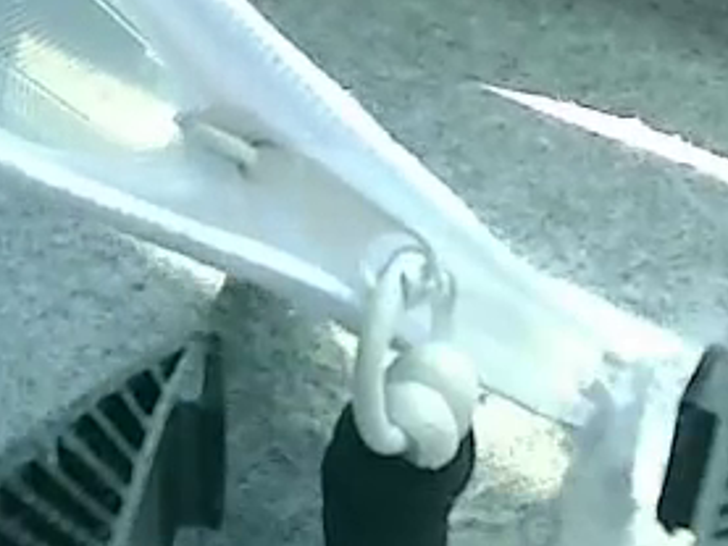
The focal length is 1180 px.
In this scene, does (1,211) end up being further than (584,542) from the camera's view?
Yes

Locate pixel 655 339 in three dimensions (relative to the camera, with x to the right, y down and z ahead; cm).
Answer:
(7.8, 1.7, 32.5)

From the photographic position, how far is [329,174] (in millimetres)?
144

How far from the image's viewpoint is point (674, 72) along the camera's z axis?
0.41 metres

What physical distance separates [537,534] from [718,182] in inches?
5.49

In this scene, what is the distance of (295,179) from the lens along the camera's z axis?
0.478 ft

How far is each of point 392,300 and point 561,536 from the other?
0.16 meters

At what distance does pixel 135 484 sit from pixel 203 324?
0.739ft

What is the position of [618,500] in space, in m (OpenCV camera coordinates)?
(0.060, 0.053, 0.291)

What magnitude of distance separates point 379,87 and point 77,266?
0.405ft

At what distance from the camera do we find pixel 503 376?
14.7 centimetres

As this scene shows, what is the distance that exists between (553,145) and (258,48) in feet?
0.82

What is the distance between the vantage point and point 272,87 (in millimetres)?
143

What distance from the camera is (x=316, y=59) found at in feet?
1.37

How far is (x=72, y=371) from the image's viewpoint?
32.0 cm

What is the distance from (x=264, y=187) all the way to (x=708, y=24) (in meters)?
0.32

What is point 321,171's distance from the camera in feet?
0.47

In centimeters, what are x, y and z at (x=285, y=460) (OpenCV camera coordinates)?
(-2.0, 4.6, 30.0)

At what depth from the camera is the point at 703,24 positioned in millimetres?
427
